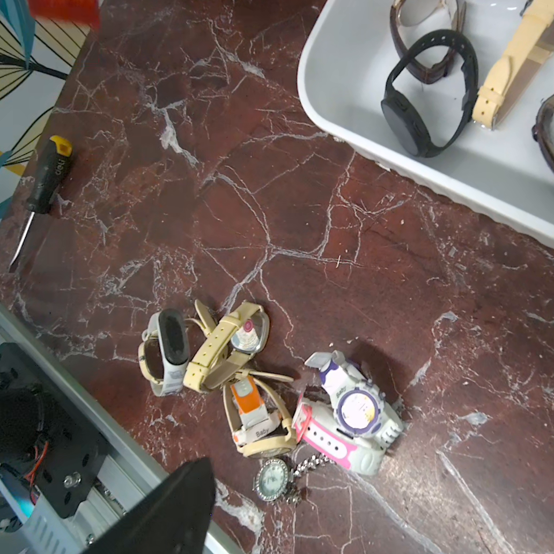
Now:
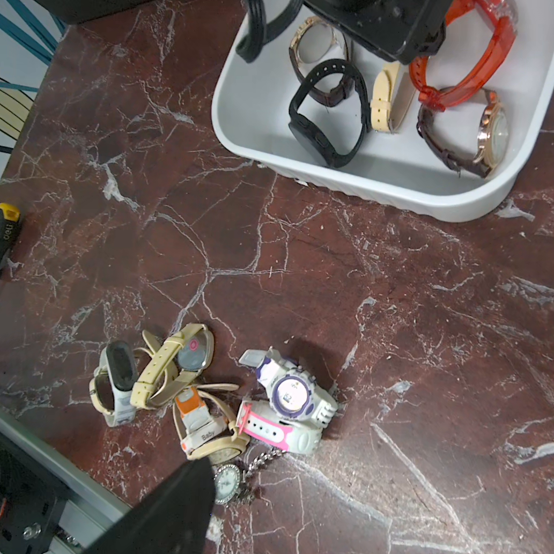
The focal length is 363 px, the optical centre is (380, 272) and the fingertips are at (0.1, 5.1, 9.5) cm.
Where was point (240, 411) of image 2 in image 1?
[298, 413]
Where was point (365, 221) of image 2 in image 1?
[454, 224]
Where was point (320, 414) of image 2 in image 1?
[386, 433]
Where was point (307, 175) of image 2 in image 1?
[392, 163]
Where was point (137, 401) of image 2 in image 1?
[190, 383]
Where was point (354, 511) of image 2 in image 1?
[408, 538]
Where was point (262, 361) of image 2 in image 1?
[327, 366]
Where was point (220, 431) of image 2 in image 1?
[274, 429]
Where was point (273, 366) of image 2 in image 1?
[340, 374]
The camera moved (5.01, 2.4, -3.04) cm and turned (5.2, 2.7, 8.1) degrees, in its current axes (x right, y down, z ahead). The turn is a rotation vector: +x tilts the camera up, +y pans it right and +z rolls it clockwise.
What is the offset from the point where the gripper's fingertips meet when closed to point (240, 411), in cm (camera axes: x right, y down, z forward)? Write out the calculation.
Same point in image 1: (298, 413)
Lens distortion: small
With the camera's turn undone = (298, 413) rotated by (-5.2, -2.7, -8.1) degrees = (300, 466)
Shift in x = 300 - 240 = 60 px
Pixels from centre = 300 - 380 = -80 px
Depth = (focal length · move right - pixels from centre · move ahead) / shift = (363 · 5.01 - (-80) · (-3.04)) / 60 = (1818.63 - 243.2) / 60 = 1575.43 / 60 = 26.3 cm
Right of the camera ≈ -10.1 cm
Down from the camera ≈ 9.4 cm
From the fingertips = (right, down, depth) - fingertips = (-10.1, 9.4, 26.3) - (0.1, 5.1, 9.5) = (-10.2, 4.3, 16.8) cm
Between the fingers? no
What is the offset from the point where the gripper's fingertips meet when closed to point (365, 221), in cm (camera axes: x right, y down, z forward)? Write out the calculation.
Same point in image 1: (454, 224)
Lens distortion: small
With the camera's turn undone = (454, 224) rotated by (-5.2, -2.7, -8.1) degrees = (431, 249)
Shift in x = 431 - 365 = 66 px
Pixels from centre = 431 - 380 = 51 px
Depth = (focal length · move right - pixels from centre · move ahead) / shift = (363 · 5.01 - 51 · (-3.04)) / 66 = (1818.63 - (-155.04)) / 66 = 1973.67 / 66 = 29.9 cm
Right of the camera ≈ -1.2 cm
Down from the camera ≈ -3.9 cm
From the fingertips = (right, down, depth) - fingertips = (-1.2, -3.9, 29.9) - (0.1, 5.1, 9.5) = (-1.3, -9.0, 20.4) cm
Between the fingers? no
